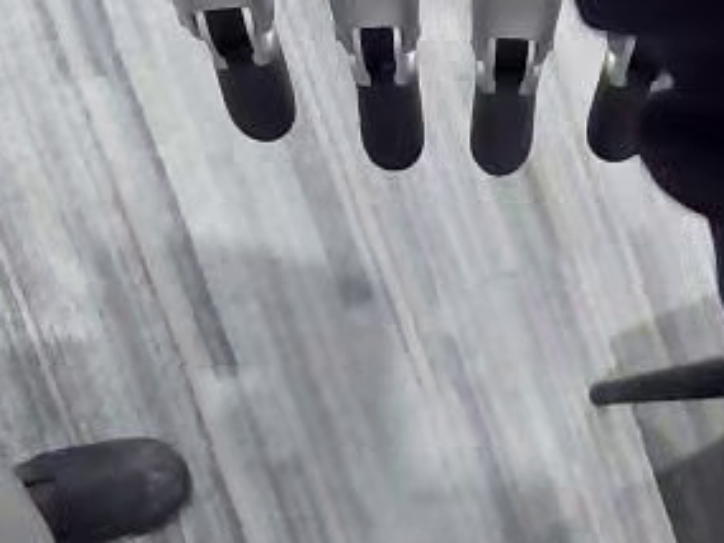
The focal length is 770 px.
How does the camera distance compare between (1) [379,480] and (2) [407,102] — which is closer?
(2) [407,102]

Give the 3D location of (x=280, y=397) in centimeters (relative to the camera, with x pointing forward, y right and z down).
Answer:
(62.7, -6.0, 9.8)

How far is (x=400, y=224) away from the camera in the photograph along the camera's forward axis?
672 millimetres

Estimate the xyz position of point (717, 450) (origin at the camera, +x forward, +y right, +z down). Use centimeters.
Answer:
(73.1, 36.2, 18.6)

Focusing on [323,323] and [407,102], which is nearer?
[407,102]

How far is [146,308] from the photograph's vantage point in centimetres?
61.1

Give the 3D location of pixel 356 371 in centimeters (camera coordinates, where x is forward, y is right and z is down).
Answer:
(64.5, -0.3, 8.2)

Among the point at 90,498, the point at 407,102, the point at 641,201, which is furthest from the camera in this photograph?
the point at 641,201

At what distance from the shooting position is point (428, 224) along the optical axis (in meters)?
0.68

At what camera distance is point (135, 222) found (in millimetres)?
617

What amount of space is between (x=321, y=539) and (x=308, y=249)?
0.23 metres

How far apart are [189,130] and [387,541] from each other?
14.24 inches

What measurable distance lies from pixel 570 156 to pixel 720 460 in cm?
35.1

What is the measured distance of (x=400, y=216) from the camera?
673 mm

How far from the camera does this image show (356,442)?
2.090 feet

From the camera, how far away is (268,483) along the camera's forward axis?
0.61 m

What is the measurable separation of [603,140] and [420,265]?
1.659 ft

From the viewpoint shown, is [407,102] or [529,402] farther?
[529,402]

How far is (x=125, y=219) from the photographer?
61.6 cm

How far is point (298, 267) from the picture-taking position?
0.64 metres

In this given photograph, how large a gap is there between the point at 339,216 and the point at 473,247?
0.405 ft

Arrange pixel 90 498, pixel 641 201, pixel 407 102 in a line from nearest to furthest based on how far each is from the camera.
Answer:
pixel 407 102 → pixel 90 498 → pixel 641 201

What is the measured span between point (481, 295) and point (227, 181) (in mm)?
232
